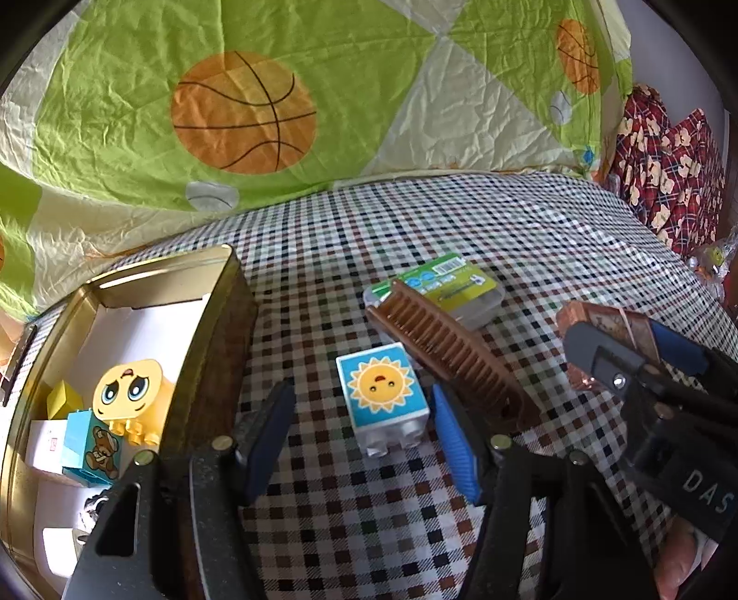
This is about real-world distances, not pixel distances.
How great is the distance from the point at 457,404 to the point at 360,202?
0.890ft

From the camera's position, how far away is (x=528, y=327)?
0.16 metres

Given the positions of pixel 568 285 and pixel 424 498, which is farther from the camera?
pixel 568 285

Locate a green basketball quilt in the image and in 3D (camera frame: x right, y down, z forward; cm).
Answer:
(277,101), at (-8.6, -22.1, 22.0)

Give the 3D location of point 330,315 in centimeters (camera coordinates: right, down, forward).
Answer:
(-2.0, 0.0, 18.8)

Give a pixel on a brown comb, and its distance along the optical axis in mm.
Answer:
(454, 358), 122 mm

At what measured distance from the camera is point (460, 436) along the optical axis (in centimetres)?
7.7

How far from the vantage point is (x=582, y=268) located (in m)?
0.20

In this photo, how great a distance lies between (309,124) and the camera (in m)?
0.25

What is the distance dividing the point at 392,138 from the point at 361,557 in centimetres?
37.8

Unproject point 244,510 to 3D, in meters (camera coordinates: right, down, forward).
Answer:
(-0.055, 0.092, 0.102)

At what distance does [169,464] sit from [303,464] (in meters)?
0.07

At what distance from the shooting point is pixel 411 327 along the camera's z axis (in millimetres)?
130

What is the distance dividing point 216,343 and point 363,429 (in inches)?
3.38

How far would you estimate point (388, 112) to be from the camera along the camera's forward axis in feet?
0.86

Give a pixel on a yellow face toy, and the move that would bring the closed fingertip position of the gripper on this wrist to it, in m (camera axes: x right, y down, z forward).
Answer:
(129, 393), offset (-0.123, 0.006, -0.022)

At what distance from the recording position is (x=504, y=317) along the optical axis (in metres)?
0.17

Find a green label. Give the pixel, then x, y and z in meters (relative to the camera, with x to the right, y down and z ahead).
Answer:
(454, 283), at (0.056, -0.019, 0.162)

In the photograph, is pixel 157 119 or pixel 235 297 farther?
pixel 157 119

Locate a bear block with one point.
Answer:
[95, 454]

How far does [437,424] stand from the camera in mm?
105

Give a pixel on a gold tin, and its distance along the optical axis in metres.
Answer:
(202, 323), 0.121 metres
